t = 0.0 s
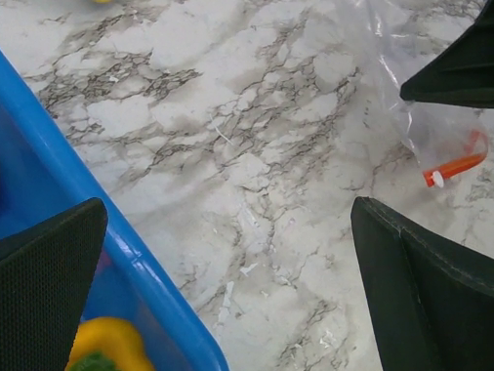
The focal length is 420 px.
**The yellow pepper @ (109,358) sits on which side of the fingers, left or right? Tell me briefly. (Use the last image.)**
The yellow pepper @ (109,358)? left.

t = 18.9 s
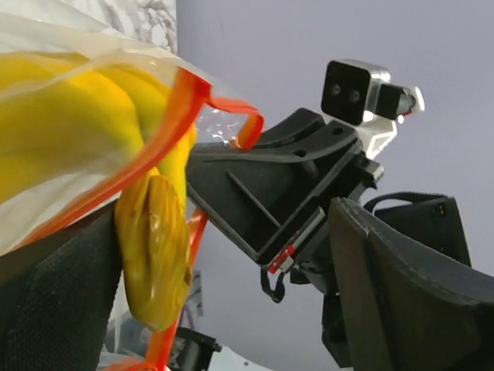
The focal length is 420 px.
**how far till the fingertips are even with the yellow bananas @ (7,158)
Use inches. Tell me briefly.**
Looks like 0.5 in.

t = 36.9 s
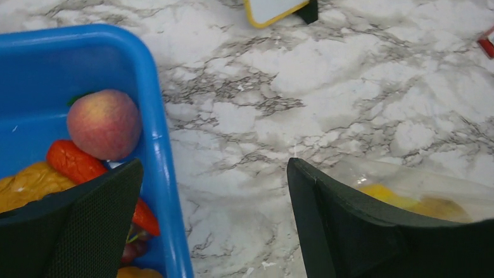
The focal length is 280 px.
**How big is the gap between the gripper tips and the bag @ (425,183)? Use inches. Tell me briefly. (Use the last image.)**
Estimated at 15.0 in.

